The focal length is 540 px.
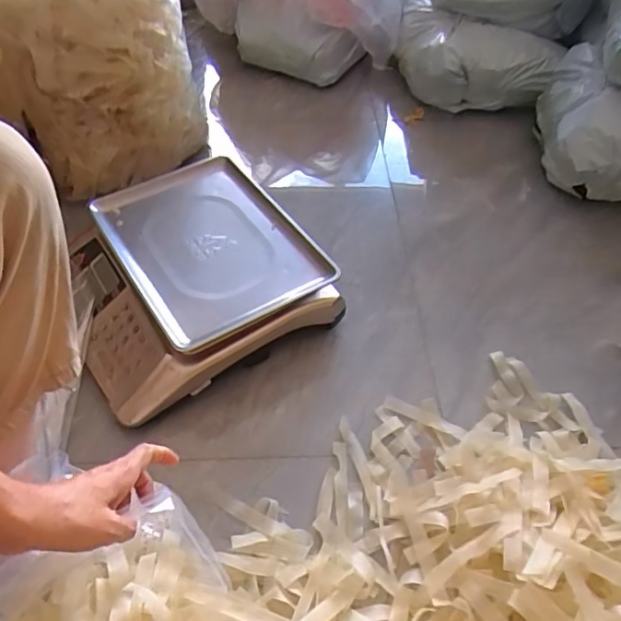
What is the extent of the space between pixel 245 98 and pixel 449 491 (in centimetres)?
106.6

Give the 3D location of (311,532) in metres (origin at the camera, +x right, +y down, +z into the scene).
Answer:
(0.002, 0.244, 0.594)

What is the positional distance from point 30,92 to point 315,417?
0.641 meters

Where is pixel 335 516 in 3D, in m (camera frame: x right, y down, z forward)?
(0.029, 0.237, 0.620)

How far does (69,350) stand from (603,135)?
0.829m

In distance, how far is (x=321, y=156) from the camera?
1.353 metres

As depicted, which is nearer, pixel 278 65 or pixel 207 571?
pixel 207 571

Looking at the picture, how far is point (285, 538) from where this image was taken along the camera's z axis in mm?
588

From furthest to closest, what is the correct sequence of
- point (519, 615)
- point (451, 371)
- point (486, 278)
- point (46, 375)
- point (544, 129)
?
point (544, 129)
point (486, 278)
point (451, 371)
point (519, 615)
point (46, 375)

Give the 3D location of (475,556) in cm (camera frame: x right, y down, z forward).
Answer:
(16.9, 25.1, 55.1)

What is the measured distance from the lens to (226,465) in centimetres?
65.9

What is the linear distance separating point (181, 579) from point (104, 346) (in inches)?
12.65

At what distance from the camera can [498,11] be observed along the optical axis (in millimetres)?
1005

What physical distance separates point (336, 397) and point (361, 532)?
0.583ft

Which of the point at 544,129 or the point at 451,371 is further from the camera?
the point at 544,129

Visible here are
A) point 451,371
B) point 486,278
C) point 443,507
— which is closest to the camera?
point 443,507

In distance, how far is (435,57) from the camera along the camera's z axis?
99.3 centimetres

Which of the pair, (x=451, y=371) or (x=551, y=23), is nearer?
(x=451, y=371)

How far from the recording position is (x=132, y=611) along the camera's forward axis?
0.486 meters

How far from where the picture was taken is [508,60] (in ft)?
3.308

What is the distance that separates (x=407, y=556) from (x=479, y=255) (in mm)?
492

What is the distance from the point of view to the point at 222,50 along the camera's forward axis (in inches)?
51.76

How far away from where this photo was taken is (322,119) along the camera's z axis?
4.023ft
